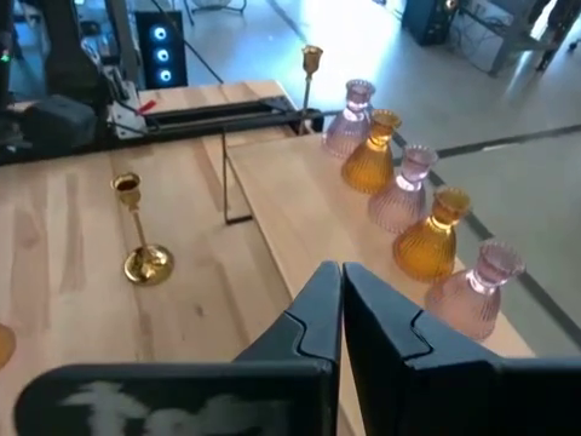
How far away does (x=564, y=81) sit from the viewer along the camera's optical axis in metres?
3.081

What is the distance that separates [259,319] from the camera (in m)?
0.521

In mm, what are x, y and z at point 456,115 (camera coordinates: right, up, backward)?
(1113, 684, -2556)

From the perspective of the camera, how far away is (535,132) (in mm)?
2518

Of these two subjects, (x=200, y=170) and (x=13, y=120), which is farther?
(x=200, y=170)

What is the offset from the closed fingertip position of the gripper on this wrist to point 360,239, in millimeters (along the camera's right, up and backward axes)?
(62, -6, -330)

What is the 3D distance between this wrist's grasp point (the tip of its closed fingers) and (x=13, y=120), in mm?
357

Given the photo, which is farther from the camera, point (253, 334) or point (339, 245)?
point (253, 334)

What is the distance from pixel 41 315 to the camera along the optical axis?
0.498 m

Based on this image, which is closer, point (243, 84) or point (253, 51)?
point (243, 84)

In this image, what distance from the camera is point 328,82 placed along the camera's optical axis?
269.5 cm

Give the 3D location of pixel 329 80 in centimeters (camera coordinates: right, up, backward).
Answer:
(27.6, 95.5, -271.1)

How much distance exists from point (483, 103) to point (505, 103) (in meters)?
0.181

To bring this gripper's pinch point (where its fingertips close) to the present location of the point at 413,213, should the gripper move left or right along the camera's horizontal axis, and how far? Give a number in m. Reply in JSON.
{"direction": "right", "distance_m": 0.123}

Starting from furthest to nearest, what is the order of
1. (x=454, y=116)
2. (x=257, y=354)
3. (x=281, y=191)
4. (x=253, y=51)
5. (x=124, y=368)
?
(x=253, y=51) → (x=454, y=116) → (x=281, y=191) → (x=257, y=354) → (x=124, y=368)

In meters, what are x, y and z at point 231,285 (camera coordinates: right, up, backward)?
(-0.081, -0.093, -0.552)

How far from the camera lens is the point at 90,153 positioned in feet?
2.333

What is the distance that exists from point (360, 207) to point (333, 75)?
8.268ft

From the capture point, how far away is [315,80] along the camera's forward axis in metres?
2.689

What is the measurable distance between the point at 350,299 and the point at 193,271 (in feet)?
1.636

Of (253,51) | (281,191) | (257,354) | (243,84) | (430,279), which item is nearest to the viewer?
(257,354)

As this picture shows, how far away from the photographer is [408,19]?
334.6 cm

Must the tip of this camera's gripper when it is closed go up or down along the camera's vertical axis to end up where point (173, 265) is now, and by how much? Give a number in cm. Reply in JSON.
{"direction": "down", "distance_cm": 5.0}

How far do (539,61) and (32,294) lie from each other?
3.962m

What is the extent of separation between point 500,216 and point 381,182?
68.02 inches

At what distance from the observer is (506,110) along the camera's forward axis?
2.668 meters

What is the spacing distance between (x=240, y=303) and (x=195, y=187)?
240 mm
